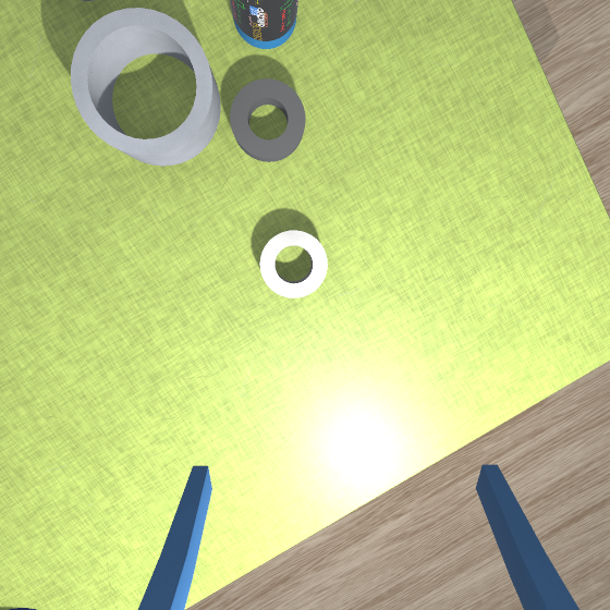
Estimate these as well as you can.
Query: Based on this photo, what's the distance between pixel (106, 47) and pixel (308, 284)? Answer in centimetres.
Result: 23.0
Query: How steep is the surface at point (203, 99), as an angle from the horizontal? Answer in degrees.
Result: 0
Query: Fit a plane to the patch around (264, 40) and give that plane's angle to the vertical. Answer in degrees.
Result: 0
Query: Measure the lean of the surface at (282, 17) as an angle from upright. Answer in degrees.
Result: 0
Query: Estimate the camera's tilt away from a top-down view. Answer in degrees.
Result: 10
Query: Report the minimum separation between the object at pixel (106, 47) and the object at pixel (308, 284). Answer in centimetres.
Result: 9.3
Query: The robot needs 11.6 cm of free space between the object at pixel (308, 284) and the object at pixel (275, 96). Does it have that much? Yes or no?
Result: no
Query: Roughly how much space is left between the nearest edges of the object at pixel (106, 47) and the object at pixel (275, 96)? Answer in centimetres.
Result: 1.0
